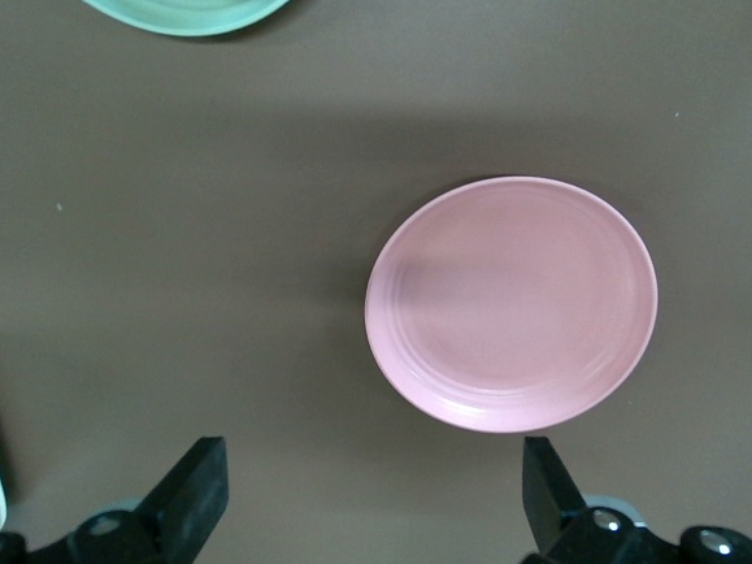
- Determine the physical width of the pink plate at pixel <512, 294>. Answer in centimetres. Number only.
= 19.6
